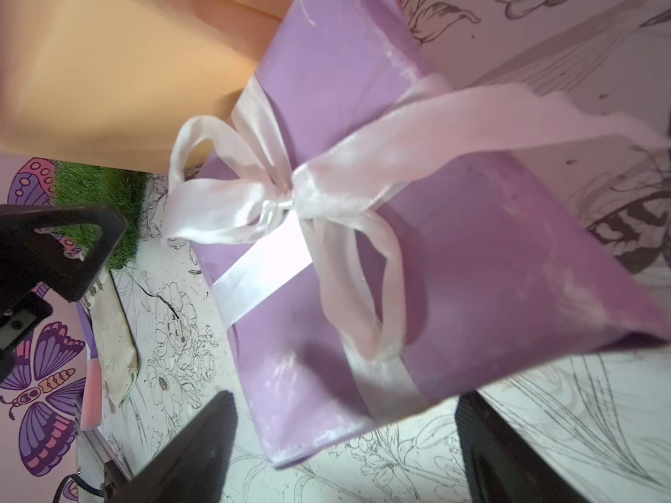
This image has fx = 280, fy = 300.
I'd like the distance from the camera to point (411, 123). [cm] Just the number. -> 8.0
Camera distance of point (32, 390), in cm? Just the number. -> 58.4
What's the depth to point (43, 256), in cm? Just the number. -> 18.1
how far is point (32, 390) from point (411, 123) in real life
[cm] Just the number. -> 85.3
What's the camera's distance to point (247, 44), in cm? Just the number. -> 11.4
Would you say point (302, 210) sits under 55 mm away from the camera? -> no
